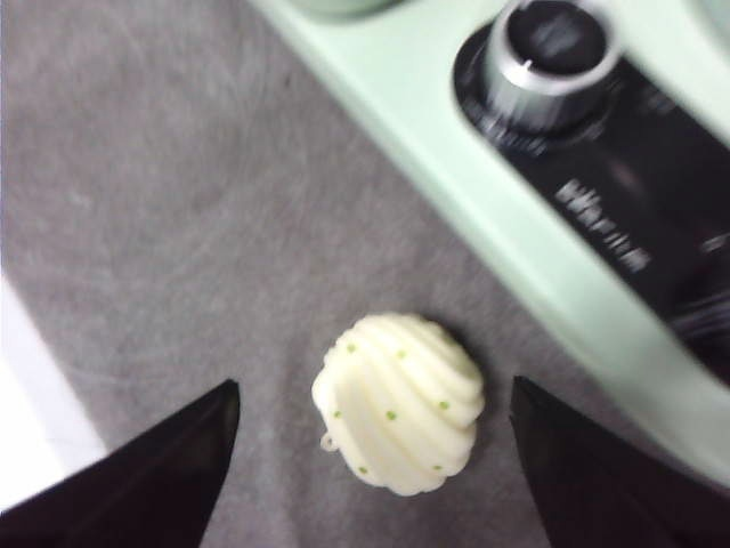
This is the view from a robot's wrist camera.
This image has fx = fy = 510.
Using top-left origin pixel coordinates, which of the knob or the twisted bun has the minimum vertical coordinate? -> the knob
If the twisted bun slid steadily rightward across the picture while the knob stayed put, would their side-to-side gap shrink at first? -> yes
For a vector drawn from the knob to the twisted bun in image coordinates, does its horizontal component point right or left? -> left
